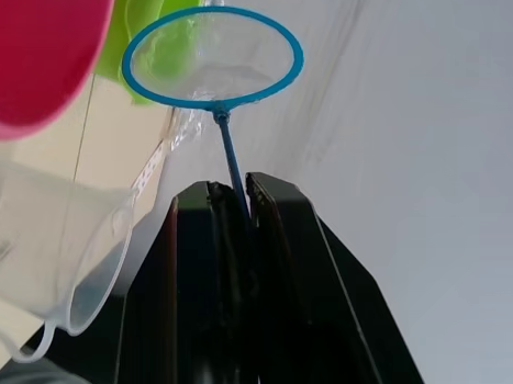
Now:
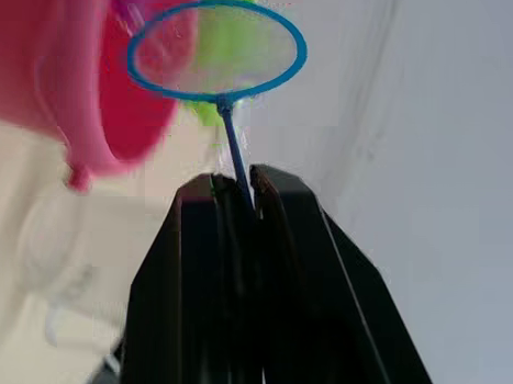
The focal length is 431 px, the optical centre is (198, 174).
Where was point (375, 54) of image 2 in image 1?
[334, 54]
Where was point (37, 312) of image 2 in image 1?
out of view
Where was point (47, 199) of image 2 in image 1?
out of view
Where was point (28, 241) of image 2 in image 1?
out of view
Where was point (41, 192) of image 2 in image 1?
out of view
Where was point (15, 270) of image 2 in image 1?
out of view
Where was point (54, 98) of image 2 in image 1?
out of view
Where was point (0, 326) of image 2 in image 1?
out of view
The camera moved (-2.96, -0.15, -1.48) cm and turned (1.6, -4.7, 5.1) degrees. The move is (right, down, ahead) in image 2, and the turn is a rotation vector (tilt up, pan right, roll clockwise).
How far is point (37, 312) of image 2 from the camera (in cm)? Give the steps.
In image 1: out of view, so can't triangulate
Estimated depth ≈ 34.1 cm
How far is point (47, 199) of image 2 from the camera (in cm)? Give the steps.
In image 1: out of view, so can't triangulate
Estimated depth ≈ 31.3 cm
